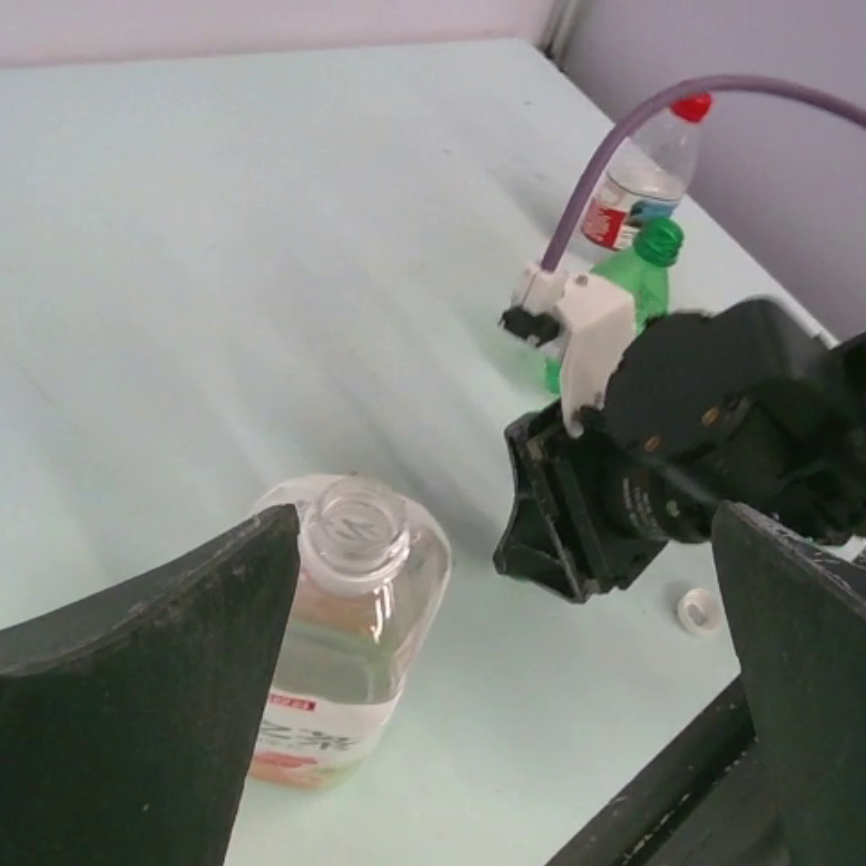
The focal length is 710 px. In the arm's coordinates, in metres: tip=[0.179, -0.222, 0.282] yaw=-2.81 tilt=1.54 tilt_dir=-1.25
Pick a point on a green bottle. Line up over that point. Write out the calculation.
Green bottle: pixel (638, 267)
Going straight down, the gripper lands at: (407, 678)
Offset right in the picture ≈ 0.132 m
Offset up in the picture ≈ 0.291 m
Picture right, in the arm's axes = (cos(yaw), sin(yaw)) = (cos(-2.81), sin(-2.81)) = (-0.946, -0.326)
Picture up, in the arm's axes = (-sin(yaw), cos(yaw)) = (0.326, -0.946)
Move = offset right * picture right + offset up * picture up = 0.132 * (-0.946, -0.326) + 0.291 * (0.326, -0.946) = (-0.030, -0.318) m
Target = tip + move = (0.179, -0.222) + (-0.030, -0.318) = (0.149, -0.540) m
Distance to move = sqrt((-0.030)^2 + (-0.318)^2) = 0.319 m
Lined up before the move (within 0.02 m)? 0.319 >= 0.02, so no
